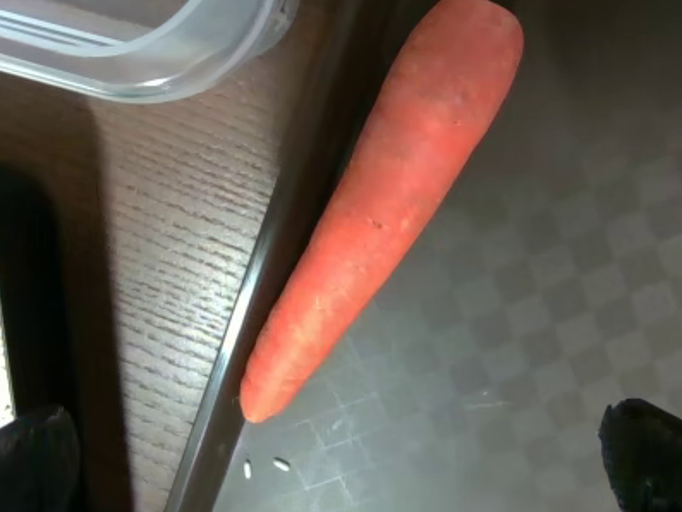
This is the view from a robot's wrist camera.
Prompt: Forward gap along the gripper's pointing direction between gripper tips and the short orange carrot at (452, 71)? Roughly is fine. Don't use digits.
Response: sixty-eight millimetres

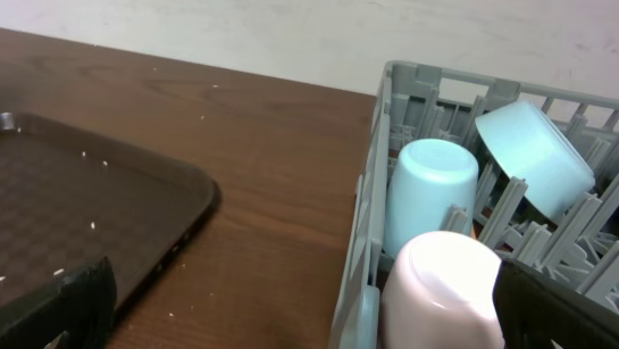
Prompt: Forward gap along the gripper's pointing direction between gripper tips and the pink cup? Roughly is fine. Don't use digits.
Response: forty-eight millimetres

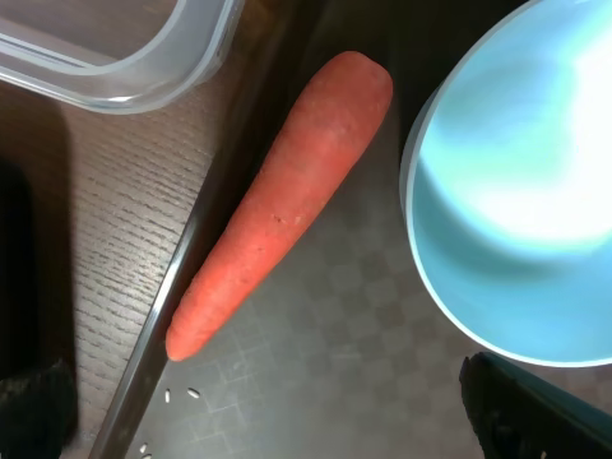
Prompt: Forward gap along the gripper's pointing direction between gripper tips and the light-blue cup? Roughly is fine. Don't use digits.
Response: ninety-one millimetres

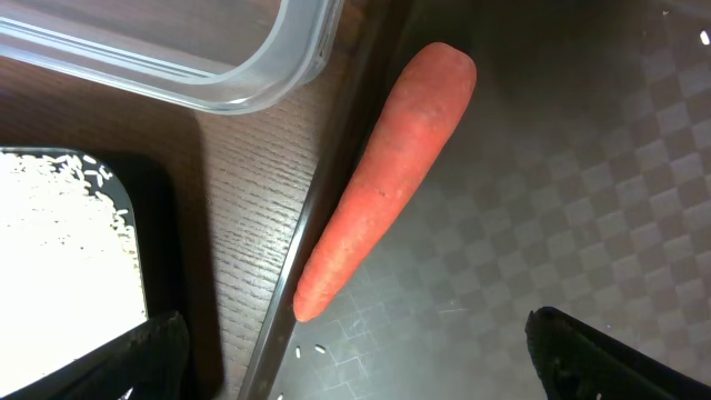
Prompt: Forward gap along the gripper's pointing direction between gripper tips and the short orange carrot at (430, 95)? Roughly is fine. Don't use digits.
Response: sixty-eight millimetres

